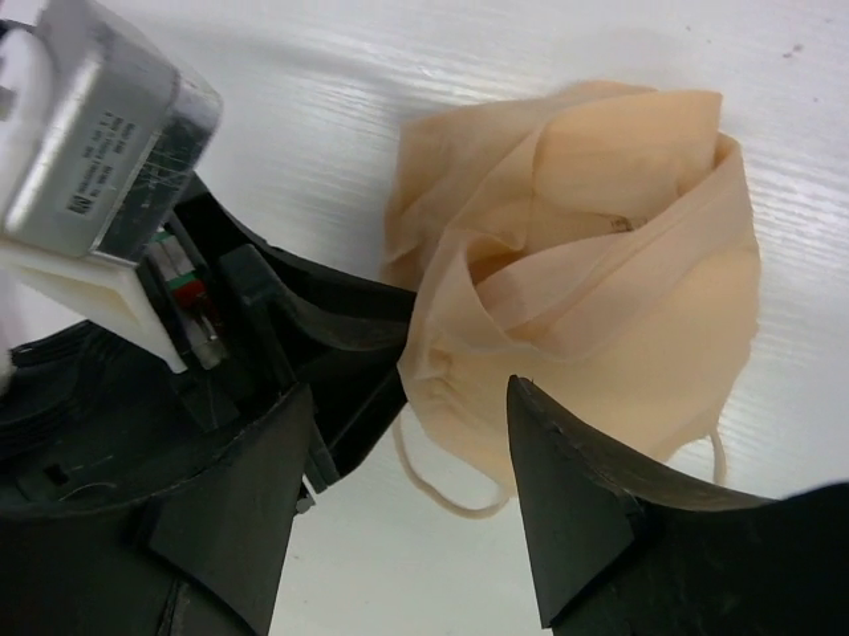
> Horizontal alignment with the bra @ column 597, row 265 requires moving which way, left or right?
Right, as far as I can tell.
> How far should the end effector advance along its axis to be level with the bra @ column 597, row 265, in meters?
0.039m along the approach axis.
